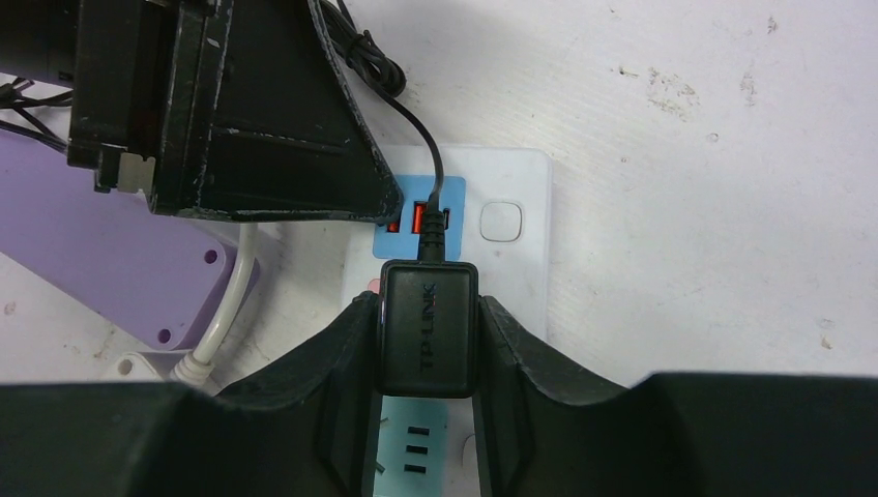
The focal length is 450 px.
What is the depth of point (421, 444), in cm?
16.8
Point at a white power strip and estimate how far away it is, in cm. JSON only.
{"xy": [504, 173], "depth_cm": 17.2}
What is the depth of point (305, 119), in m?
0.133
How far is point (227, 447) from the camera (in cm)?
4.6
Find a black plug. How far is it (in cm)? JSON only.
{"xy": [428, 356], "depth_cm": 11.9}
